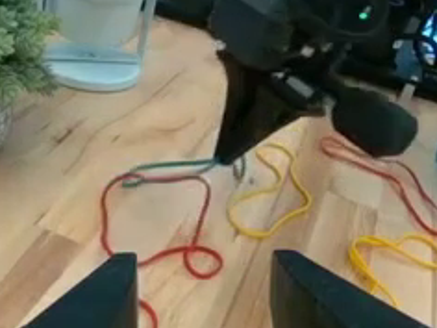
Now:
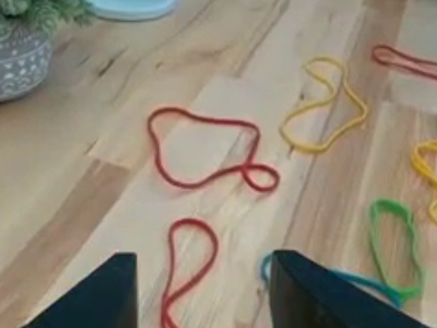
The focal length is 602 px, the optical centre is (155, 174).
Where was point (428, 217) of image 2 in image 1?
hidden
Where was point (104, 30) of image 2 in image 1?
[66, 98]
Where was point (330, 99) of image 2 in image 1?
[277, 186]
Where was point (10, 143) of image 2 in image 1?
out of view
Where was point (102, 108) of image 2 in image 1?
[57, 177]
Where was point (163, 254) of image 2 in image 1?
out of view
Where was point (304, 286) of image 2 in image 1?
on the gripper
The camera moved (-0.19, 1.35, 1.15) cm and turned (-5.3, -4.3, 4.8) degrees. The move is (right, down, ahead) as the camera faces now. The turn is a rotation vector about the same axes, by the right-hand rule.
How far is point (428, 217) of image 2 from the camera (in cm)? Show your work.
In image 1: hidden, so can't triangulate
Depth ~ 36.4 cm
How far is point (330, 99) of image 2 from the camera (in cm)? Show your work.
In image 1: (277, 186)
Lens distortion: small
Without the rotation = (277, 186) rotated by (5.3, 4.3, -4.8) degrees = (324, 118)
Shift in y = 118 - 99 = 19 px
Pixels from centre = 118 - 174 = -56 px
Depth = (focal length * move down - pixels from centre * move ahead) / shift = (602 * 1.35 - (-56) * 1.15) / 19 = (812.7 - (-64.4)) / 19 = 877.1 / 19 = 46.2 cm
